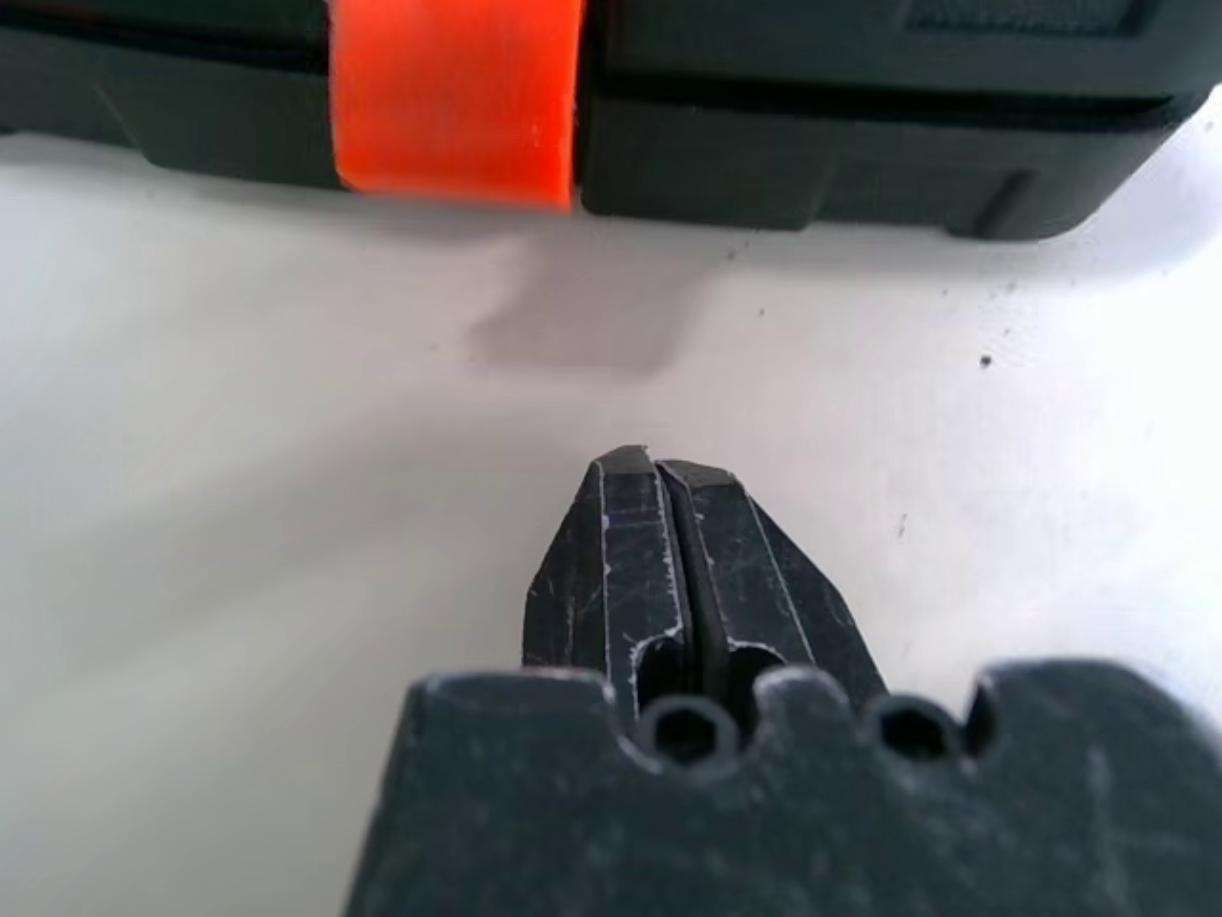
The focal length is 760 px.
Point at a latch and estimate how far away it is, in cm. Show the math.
Position in the image: (455, 96)
Edge pixels: (331, 106), (573, 106)
Span in pixels = 573 - 331 = 242 px
Real span: about 2.8 cm
Distance from the camera = focal length * real span / span in pixels = 760 * 2.8 / 242 = 8.8 cm
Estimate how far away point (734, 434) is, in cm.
11.7
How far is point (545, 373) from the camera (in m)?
0.120
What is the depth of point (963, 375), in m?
0.120
